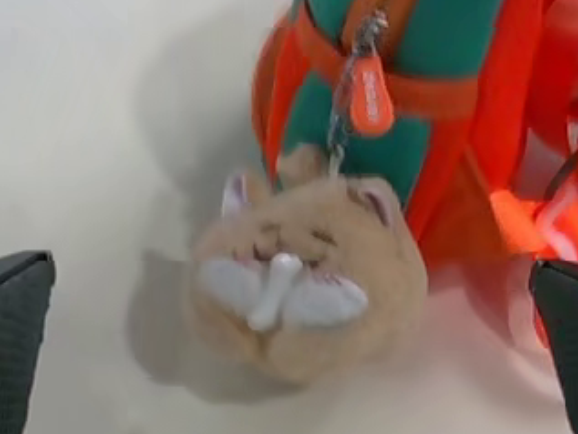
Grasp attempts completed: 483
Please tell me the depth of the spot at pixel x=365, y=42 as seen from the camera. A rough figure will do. Somewhere near 8 inches.
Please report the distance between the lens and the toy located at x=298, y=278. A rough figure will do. 8 inches.
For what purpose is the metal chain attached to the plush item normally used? It is normally used to hang the plush item from something such as a bag.
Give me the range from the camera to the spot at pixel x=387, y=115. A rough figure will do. Depth: 8 inches.
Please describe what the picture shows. A round tan plush animal charm with a white bone shape at its mouth hangs by a chain beside an orange and green fabric item on a pale surface, with dark gripper fingers at the left and right edges.
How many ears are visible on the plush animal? Two ears are visible on the plush animal.
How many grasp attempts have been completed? A total of 483 grasp attempts have been completed.
